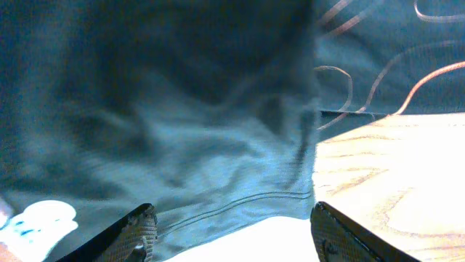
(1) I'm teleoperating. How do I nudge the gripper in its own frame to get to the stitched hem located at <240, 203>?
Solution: Right by 0.2 inches, then down by 1.2 inches, then forward by 1.6 inches
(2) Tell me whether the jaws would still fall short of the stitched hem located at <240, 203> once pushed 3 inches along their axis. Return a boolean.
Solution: False
